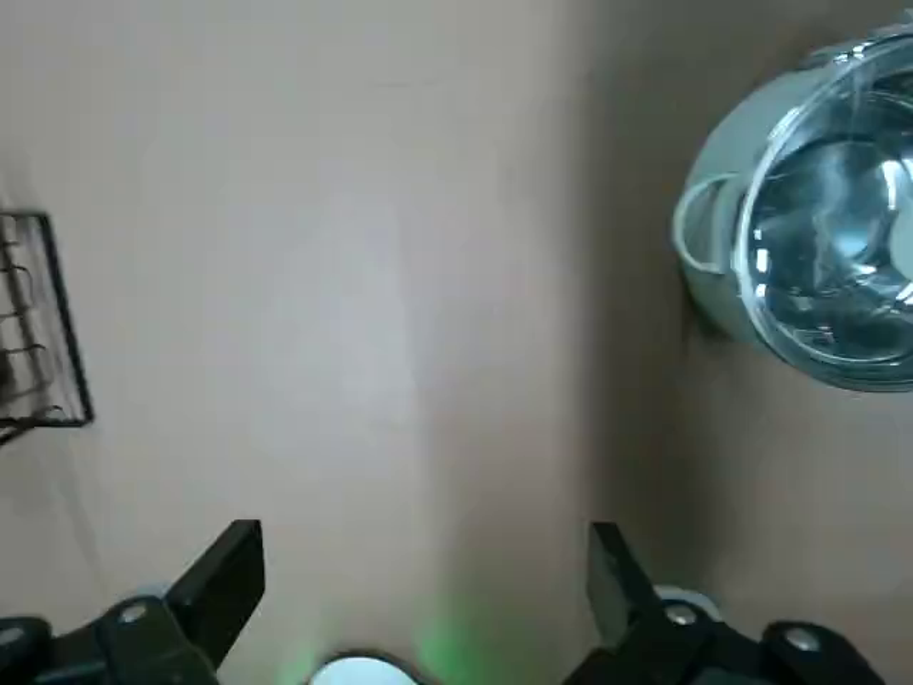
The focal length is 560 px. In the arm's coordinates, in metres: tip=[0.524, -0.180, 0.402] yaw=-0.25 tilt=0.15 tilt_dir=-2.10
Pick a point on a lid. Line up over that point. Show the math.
Lid: at (822, 260)
Where the gripper would land: (474, 292)
Error right in the picture ≈ 0.289 m
Error up in the picture ≈ 0.041 m
Picture right, in the arm's axes = (cos(yaw), sin(yaw)) = (cos(-0.25), sin(-0.25)) = (0.969, -0.247)
Picture up, in the arm's axes = (-sin(yaw), cos(yaw)) = (0.247, 0.969)
Move = error right × picture right + error up × picture up = 0.289 × (0.969, -0.247) + 0.041 × (0.247, 0.969) = (0.290, -0.032) m
Target = tip + move = (0.524, -0.180) + (0.290, -0.032) = (0.814, -0.212) m
Distance to move = √(0.290² + (-0.032)²) = 0.292 m
Lined up before moving (within 0.02 m)? 0.292 ≥ 0.02, so no
